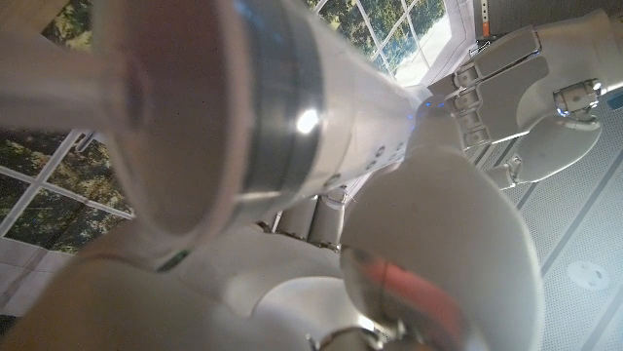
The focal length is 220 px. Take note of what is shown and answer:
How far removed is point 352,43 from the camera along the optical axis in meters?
0.596

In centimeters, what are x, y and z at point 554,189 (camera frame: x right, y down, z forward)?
(135.0, 3.3, 123.0)

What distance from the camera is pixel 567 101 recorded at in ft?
0.623

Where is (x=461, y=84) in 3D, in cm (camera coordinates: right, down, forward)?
(15.8, -9.9, 23.5)

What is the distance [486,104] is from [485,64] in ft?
0.118

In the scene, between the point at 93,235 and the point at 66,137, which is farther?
the point at 93,235

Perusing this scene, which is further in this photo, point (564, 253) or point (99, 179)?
point (564, 253)

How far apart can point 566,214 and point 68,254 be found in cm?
196.3

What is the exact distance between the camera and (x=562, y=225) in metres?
1.137

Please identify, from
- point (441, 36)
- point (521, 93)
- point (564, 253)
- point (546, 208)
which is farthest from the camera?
point (546, 208)

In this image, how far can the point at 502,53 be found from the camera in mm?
206

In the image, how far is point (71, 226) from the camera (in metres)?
0.444

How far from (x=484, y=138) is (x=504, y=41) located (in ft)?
0.282

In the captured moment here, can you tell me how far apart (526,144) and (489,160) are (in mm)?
1503

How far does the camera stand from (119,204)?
471 mm

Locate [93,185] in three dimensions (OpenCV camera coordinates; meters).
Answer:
(-0.445, 0.004, 0.437)

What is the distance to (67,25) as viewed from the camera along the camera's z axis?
13.71 inches

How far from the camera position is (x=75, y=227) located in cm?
44.8

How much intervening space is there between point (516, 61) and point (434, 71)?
0.690m

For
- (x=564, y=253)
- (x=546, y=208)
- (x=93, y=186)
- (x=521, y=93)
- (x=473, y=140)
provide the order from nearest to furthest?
(x=521, y=93)
(x=473, y=140)
(x=93, y=186)
(x=564, y=253)
(x=546, y=208)

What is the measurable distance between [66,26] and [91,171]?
22.7 centimetres

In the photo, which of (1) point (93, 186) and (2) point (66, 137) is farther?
(1) point (93, 186)

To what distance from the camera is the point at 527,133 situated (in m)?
0.216
